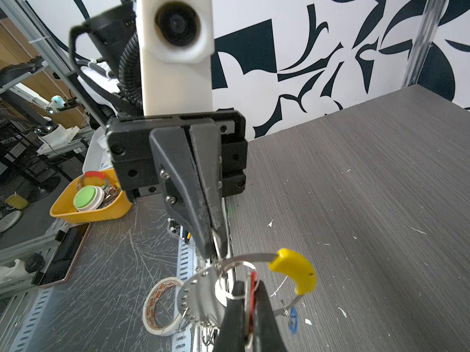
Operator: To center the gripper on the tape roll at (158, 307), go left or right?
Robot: Left
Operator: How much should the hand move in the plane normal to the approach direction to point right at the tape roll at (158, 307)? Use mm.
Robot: Left by 178mm, down by 315mm
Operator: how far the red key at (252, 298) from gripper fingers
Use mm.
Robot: About 17mm
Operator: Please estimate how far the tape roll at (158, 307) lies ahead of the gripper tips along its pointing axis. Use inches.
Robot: About 7.5in
